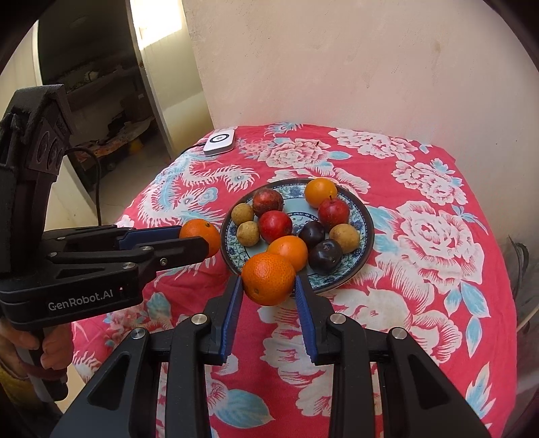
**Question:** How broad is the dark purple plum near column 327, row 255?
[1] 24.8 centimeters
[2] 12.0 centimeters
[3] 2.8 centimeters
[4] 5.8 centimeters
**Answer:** 3

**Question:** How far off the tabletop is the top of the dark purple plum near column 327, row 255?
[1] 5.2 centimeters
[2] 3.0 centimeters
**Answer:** 2

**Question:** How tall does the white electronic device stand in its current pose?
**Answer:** 1.9 centimeters

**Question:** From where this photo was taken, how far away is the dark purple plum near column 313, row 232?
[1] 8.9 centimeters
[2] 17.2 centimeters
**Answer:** 2

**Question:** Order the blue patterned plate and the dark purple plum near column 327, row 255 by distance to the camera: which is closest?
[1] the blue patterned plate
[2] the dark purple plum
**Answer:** 2

